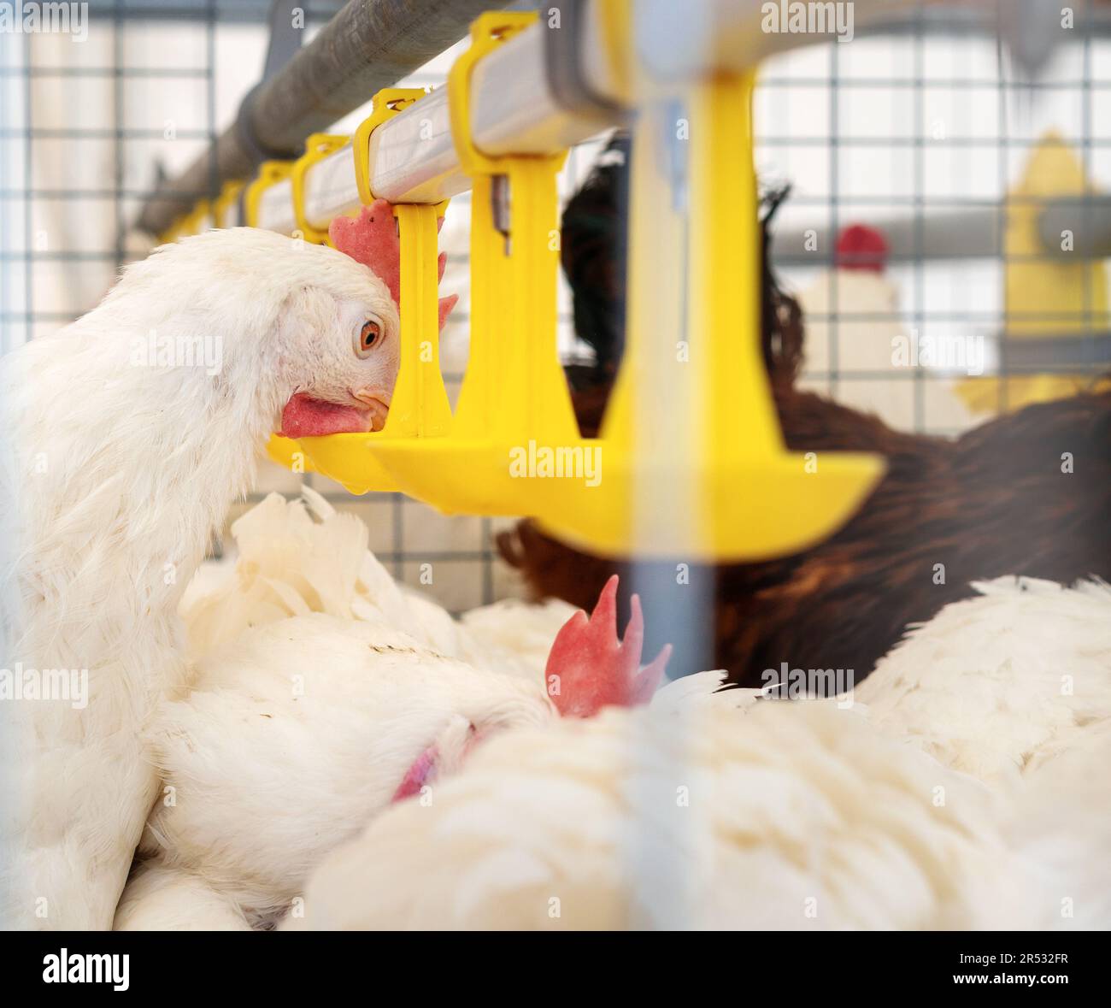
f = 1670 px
<question>From this vantage point, how far off is the yellow plastic bracket at pixel column 498, row 325? Answer in m. Just the number.</question>
<answer>0.533</answer>
<question>Guess how far the point at column 35, row 683 is from the lens. Answer in m. Just the number.</question>
<answer>0.583</answer>
<question>Please tell me whether the point at column 820, row 497 or the white chicken at pixel column 329, row 717 is farther from the camera.</question>
<answer>white chicken at pixel column 329, row 717</answer>
<question>Is the point at column 453, row 690 less than 0.87 m away from where the picture was taken?</question>
<answer>yes</answer>
<question>Distance of the point at column 0, row 753 from the lens? Answer in m. Just the number.</question>
<answer>0.580</answer>
<question>What's the 3D distance the white chicken at pixel column 329, row 717 to the yellow plastic bracket at pixel column 498, row 325? Answer in m. Just the number.</question>
<answer>0.173</answer>
